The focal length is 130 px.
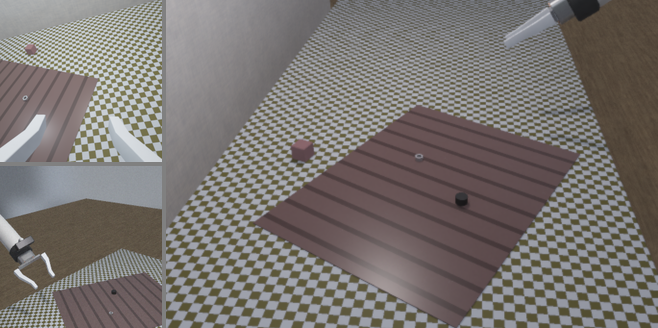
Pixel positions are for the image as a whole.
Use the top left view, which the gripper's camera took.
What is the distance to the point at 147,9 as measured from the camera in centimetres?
49.8

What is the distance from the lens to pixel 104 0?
0.649 meters

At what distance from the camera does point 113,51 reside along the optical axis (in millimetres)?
402

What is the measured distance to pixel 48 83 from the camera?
0.372 metres

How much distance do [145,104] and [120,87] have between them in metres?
0.067

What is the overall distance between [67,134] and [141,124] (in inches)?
6.13

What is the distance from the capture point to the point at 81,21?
0.542m

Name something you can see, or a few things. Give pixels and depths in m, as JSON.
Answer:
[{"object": "nut", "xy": [26, 99], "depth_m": 0.346}, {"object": "cube", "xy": [30, 49], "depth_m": 0.450}]

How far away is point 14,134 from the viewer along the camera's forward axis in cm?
29.9

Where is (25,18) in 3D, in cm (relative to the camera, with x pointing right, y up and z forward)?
(-29.4, 33.2, 67.5)

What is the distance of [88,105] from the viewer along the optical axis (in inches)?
12.15

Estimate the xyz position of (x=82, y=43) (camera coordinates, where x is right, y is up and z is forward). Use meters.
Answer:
(0.004, 0.131, 0.454)

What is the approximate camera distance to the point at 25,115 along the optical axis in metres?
0.324
